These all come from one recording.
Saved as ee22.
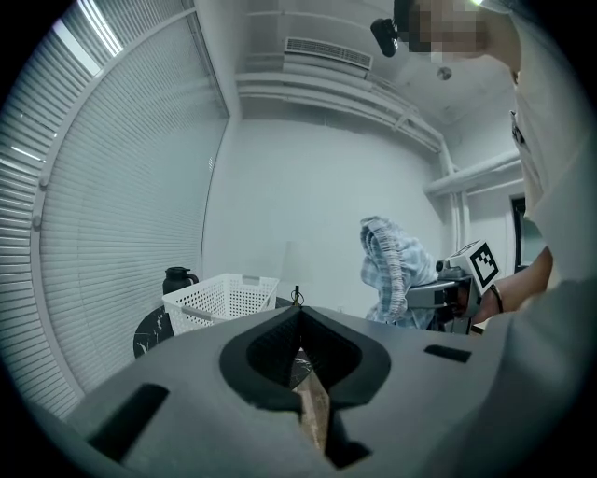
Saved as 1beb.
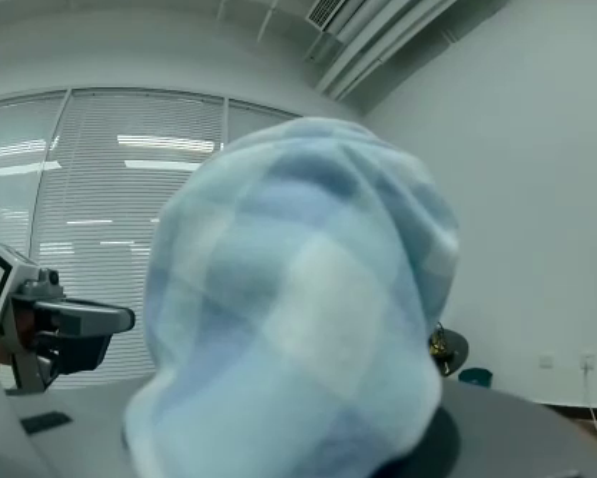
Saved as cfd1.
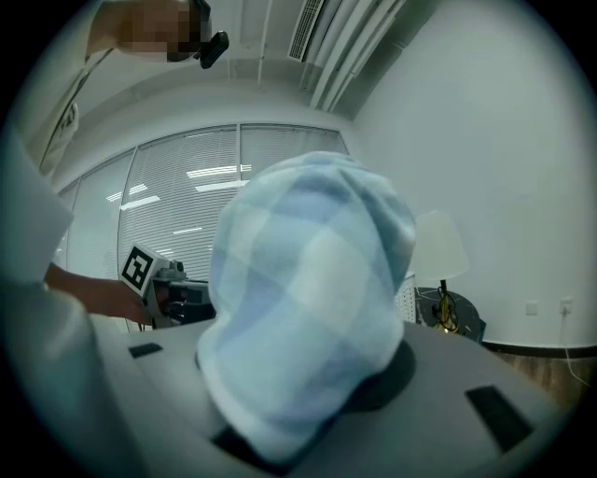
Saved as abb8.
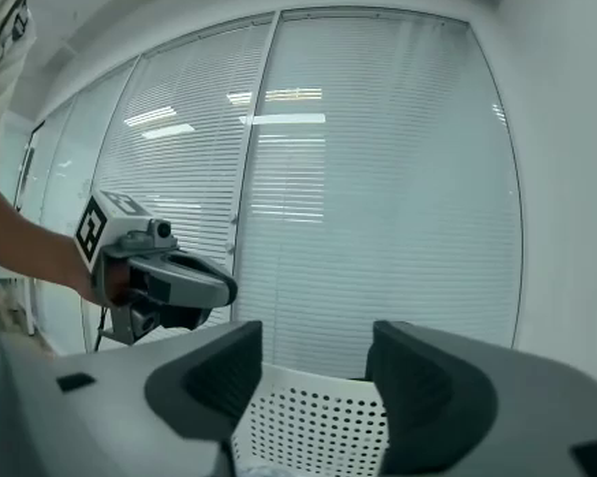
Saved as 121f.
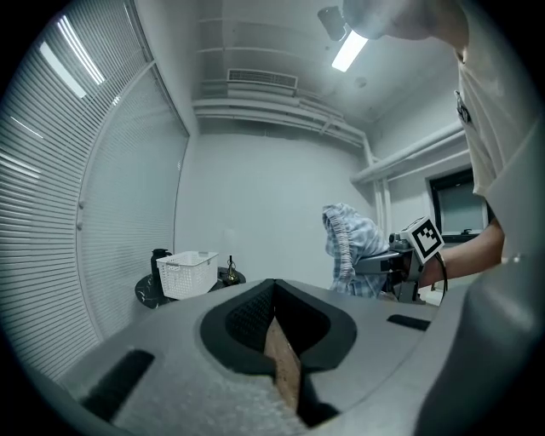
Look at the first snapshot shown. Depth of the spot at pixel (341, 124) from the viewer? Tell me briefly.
Maybe 155.5 cm.
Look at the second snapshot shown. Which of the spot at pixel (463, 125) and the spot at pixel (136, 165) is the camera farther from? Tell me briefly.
The spot at pixel (463, 125) lies farther out.
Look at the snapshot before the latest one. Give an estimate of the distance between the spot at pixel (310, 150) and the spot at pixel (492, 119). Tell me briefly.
Just about 80.2 cm.
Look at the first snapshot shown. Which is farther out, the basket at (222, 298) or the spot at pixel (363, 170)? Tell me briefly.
The spot at pixel (363, 170) is the farther one.
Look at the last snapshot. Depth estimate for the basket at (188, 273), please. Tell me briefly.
Its depth is about 51.6 cm.
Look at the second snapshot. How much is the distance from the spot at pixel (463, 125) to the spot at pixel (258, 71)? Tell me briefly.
Approximately 160.6 cm.
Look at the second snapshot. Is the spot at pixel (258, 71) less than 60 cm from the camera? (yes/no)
no
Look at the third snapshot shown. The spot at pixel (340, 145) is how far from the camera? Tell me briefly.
Estimated at 135.4 cm.
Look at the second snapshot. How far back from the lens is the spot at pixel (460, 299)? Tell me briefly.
I'd say 126.9 cm.
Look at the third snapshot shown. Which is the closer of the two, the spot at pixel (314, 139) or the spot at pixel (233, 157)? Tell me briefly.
The spot at pixel (233, 157) is closer to the camera.
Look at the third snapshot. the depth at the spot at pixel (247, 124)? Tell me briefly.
That's 108.4 cm.
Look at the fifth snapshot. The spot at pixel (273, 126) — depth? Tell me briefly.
Maybe 197.2 cm.
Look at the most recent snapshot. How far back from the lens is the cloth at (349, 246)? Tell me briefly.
Approximately 19.7 cm.
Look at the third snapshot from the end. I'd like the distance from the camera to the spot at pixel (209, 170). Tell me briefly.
It's 93.8 cm away.
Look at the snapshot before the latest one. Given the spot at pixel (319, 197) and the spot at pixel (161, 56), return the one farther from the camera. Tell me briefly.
The spot at pixel (161, 56) is the farther one.
